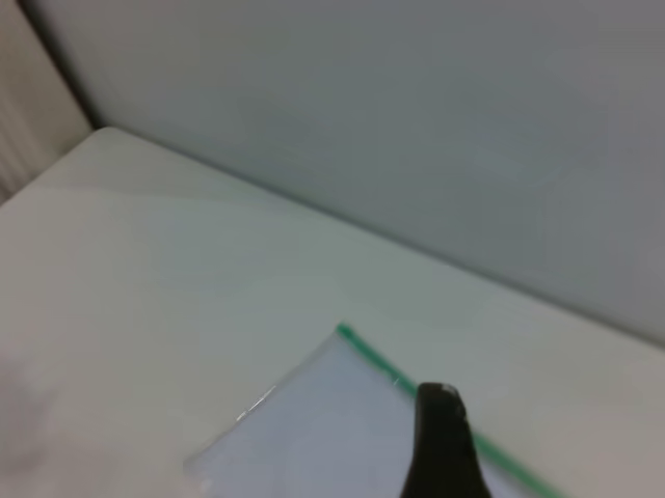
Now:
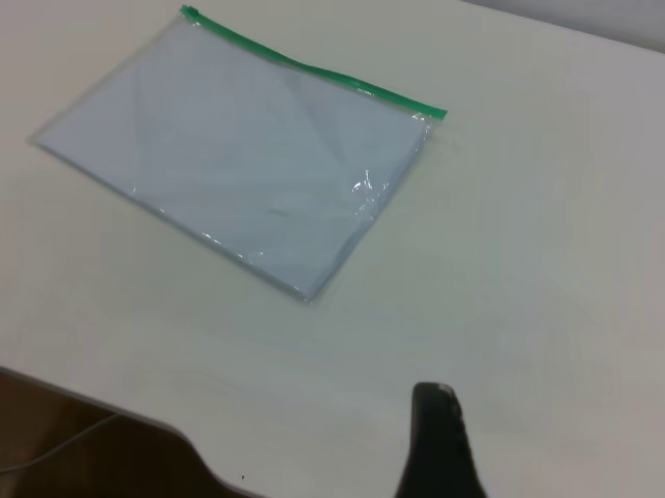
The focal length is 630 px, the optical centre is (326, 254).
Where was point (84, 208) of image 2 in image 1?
out of view
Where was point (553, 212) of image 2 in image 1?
out of view
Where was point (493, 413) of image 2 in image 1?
out of view
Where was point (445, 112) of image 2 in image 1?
out of view
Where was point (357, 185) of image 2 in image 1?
out of view
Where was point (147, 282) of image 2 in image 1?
out of view
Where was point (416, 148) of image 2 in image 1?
out of view
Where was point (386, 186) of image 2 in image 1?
out of view
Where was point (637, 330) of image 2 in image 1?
out of view
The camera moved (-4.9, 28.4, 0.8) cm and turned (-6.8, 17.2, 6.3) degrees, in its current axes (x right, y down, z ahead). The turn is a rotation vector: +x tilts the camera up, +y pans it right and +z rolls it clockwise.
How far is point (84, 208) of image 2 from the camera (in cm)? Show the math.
Match in image 1: out of view, so can't triangulate
Depth by eye ≈ 56.0 cm
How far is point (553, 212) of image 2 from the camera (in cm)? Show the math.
Match in image 1: out of view, so can't triangulate
Depth by eye ≈ 57.1 cm
